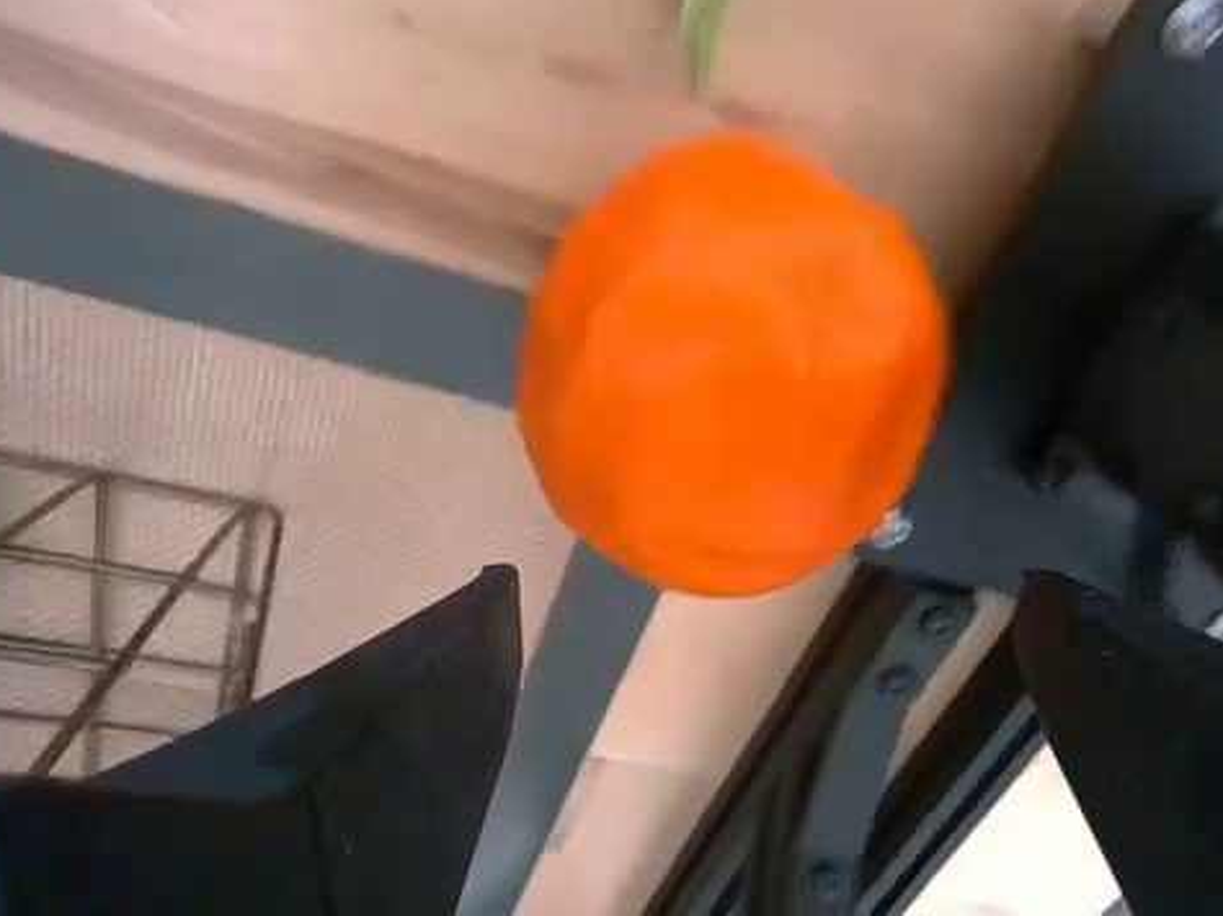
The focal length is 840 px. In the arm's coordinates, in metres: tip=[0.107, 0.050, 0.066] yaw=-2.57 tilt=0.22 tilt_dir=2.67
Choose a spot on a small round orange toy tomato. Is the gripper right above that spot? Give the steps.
Small round orange toy tomato: at (736, 362)
Going straight down, the gripper lands at: (762, 517)
Error right in the picture ≈ -0.004 m
Error up in the picture ≈ 0.024 m
Picture right, in the arm's axes = (cos(yaw), sin(yaw)) = (cos(-2.57), sin(-2.57)) = (-0.841, -0.541)
Picture up, in the arm's axes = (-sin(yaw), cos(yaw)) = (0.541, -0.841)
Move = error right · picture right + error up · picture up = -0.004 · (-0.841, -0.541) + 0.024 · (0.541, -0.841) = (0.016, -0.018) m
Target = tip + move = (0.107, 0.050) + (0.016, -0.018) = (0.123, 0.032) m
Distance to move = √(0.016² + (-0.018)²) = 0.024 m
Lined up (within 0.02 m)? 0.024 ≥ 0.02, so no
